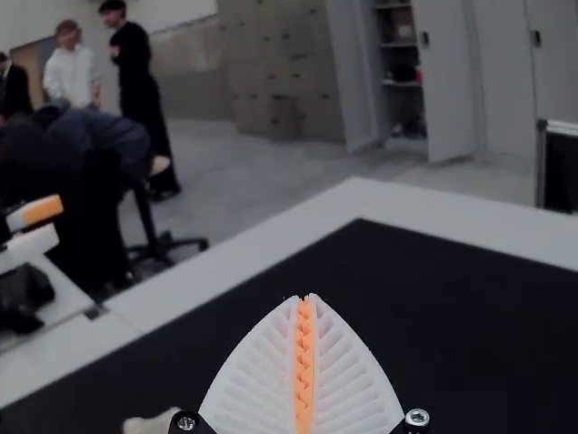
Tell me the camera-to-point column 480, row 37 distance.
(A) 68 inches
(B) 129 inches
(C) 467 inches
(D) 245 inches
B
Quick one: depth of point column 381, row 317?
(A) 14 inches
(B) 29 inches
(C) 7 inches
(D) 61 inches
B
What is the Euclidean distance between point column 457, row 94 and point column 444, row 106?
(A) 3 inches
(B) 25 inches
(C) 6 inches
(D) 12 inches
C
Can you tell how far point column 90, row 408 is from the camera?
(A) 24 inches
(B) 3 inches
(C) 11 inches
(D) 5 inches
A
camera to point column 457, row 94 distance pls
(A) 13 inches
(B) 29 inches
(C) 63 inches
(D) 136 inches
D
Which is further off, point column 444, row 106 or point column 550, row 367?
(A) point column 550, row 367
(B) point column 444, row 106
B
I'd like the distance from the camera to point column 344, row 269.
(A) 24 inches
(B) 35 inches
B
